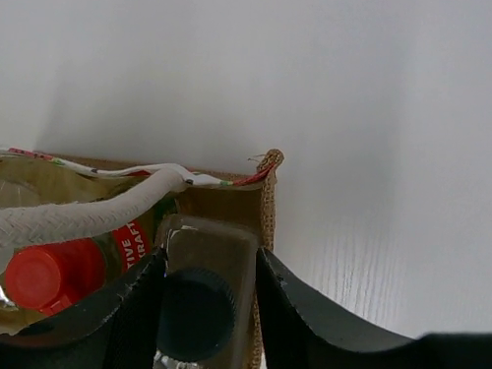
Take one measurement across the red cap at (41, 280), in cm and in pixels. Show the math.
Real size: about 3.3 cm
Endpoints: (6, 285), (105, 271)
Apparent size = sqrt((105 - 6)^2 + (285 - 271)^2) = 100 px
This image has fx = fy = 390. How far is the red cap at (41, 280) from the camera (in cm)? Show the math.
Depth = focal length * real size / apparent size = 390 * 3.3 / 100 = 12.9 cm
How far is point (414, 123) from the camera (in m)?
0.312
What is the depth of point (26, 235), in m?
0.089
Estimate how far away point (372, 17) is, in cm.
32.0
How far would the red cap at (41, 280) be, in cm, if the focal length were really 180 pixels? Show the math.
Depth = focal length * real size / apparent size = 180 * 3.3 / 100 = 5.9 cm
